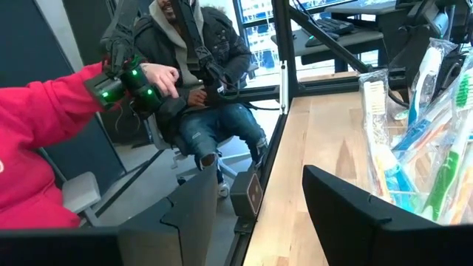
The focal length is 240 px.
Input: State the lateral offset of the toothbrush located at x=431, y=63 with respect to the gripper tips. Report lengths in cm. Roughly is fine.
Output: Right: 20 centimeters
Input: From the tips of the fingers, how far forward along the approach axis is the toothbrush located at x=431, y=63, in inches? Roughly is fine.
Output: 7 inches
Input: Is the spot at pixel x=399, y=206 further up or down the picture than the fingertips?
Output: Down
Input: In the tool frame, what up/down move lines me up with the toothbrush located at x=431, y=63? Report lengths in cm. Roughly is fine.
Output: Up: 4 centimeters
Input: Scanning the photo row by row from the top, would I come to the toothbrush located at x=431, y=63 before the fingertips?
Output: Yes
